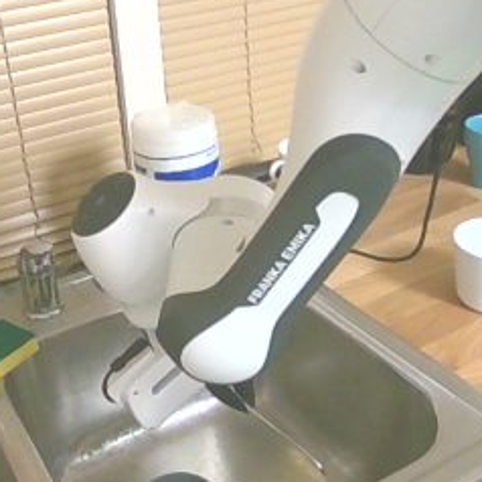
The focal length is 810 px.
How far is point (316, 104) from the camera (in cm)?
51.9
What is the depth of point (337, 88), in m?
0.508
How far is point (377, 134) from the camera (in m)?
0.508
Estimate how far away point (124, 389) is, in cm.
76.6
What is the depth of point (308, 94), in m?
0.526
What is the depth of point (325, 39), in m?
0.517
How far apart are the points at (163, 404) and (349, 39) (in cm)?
45.1
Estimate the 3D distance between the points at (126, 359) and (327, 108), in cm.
36.7
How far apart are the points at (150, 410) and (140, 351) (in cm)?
6.7
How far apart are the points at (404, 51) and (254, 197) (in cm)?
22.8
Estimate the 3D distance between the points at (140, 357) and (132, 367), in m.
0.012
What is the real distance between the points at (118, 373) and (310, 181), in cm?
34.8
